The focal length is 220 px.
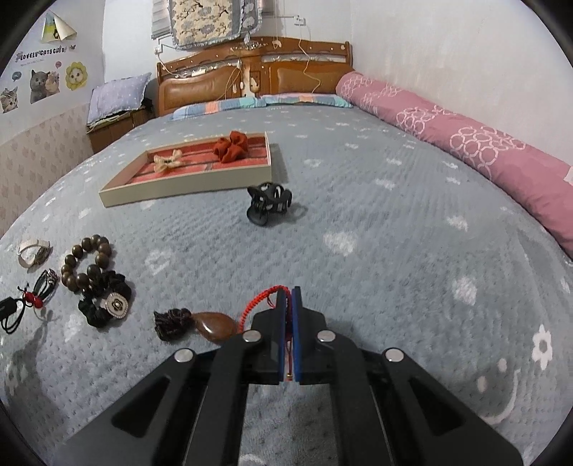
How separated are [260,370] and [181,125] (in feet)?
4.12

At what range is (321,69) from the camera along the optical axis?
1.48 meters

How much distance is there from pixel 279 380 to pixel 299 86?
76.47 inches

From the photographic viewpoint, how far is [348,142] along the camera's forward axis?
531mm

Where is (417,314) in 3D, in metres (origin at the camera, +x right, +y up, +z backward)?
(0.107, -0.065, -0.150)

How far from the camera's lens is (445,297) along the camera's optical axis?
0.516ft

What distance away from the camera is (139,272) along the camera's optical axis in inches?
7.75

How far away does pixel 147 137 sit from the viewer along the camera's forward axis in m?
0.86

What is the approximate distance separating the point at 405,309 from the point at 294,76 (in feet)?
6.31

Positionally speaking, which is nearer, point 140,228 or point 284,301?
point 284,301

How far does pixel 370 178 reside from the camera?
0.35 metres

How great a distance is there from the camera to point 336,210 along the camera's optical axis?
0.27 m

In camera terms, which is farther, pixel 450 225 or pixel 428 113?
pixel 428 113

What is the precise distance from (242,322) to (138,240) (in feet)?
0.62

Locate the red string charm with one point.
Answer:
[261, 295]

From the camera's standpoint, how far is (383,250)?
0.696 feet

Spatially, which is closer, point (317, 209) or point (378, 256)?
point (378, 256)

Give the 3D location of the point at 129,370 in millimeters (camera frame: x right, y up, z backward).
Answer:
(-122, -105, -113)
